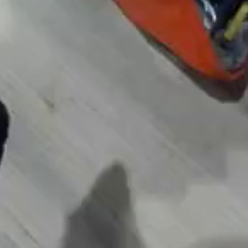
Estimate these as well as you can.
Give me the direct distance from the spot at x=158, y=145 to the spot at x=158, y=191. [metres] Answer in JSON. Answer: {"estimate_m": 0.027}
Give me the direct distance from the spot at x=97, y=5 to the spot at x=116, y=102. [metres] Answer in JSON. Answer: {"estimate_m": 0.062}
Give me the direct distance from the spot at x=48, y=202 to the spot at x=204, y=4. [metres] Answer in JSON. Answer: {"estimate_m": 0.147}
Is the spot at x=48, y=202 less than 0.8 m away from where the picture was taken? Answer in JSON. Answer: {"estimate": true}
How far from the camera would you say the spot at x=158, y=145 is (metres)? Answer in JSON. Answer: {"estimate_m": 0.368}
Along the viewing direction, how far away is the spot at x=158, y=191 (metres)? Answer in JSON. Answer: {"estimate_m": 0.365}
